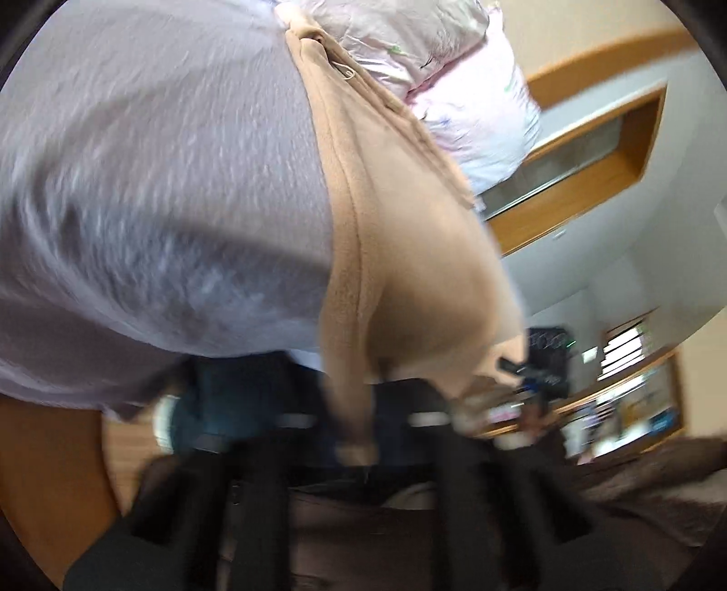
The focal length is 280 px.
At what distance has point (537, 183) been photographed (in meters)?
1.477

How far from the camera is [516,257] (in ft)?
5.867

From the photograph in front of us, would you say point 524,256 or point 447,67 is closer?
point 447,67

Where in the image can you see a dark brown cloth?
[636, 491]

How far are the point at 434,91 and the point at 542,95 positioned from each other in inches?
18.40

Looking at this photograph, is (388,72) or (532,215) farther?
(532,215)

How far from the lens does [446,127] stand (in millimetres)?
543

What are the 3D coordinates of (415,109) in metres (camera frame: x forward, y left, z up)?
(0.488, -0.113, 0.395)

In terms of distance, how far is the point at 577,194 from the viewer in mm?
1379

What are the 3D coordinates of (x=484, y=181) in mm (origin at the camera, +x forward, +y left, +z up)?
(724, -362, 342)

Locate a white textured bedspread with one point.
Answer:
[150,191]

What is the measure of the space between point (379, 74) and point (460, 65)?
0.241m

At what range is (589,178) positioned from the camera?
1.301 m

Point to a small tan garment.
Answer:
[400, 255]

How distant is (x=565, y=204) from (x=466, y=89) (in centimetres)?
149.2

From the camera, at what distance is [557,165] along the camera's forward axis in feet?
4.331

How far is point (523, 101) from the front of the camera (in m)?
0.506

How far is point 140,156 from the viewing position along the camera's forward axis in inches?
1.64

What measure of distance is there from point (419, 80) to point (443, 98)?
88 millimetres

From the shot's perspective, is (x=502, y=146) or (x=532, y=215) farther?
(x=532, y=215)
